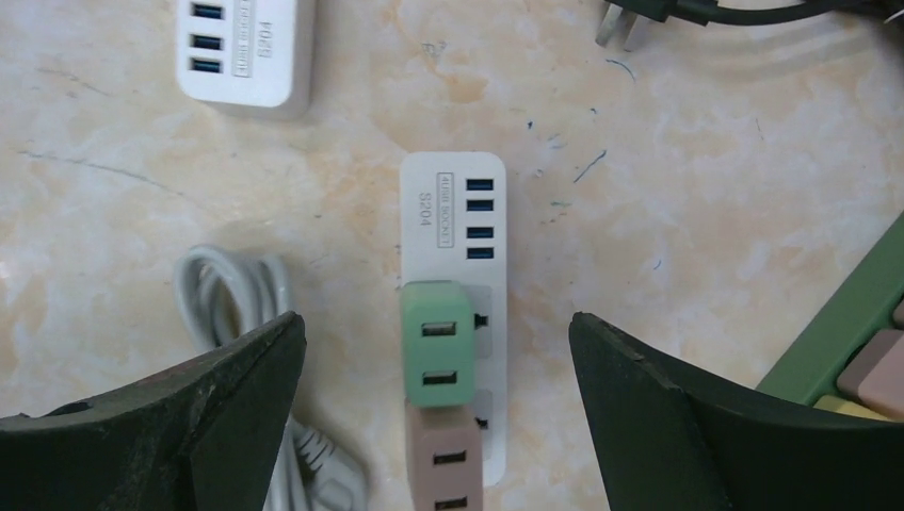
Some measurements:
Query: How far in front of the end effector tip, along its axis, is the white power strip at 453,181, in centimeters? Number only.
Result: 7.9
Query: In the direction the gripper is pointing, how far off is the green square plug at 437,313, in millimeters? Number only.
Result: 10
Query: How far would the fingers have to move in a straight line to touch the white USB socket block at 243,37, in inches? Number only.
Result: 5.8
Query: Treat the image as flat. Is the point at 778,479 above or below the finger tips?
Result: below
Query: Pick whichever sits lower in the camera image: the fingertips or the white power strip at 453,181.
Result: the fingertips
